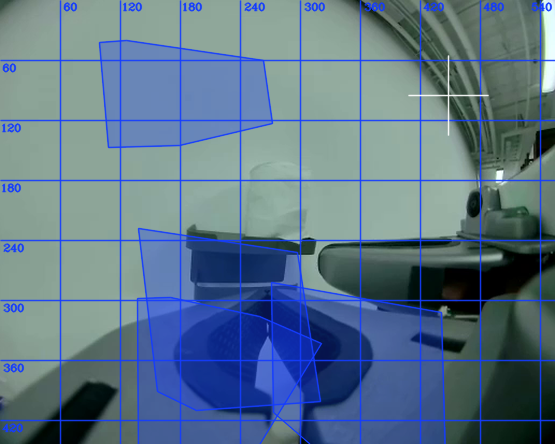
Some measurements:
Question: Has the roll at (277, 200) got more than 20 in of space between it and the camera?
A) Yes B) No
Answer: B

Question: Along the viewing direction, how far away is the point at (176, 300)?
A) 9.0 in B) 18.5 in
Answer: A

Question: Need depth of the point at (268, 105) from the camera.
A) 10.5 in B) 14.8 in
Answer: A

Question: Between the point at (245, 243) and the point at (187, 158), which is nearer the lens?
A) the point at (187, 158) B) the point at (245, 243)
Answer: B

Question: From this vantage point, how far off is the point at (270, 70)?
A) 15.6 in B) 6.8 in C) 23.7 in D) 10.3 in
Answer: D

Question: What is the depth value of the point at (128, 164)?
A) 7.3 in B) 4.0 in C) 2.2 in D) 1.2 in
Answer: A

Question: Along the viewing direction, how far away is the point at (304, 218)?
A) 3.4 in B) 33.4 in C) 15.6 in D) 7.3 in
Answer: D

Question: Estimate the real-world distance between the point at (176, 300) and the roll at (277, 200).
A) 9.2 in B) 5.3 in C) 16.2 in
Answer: A

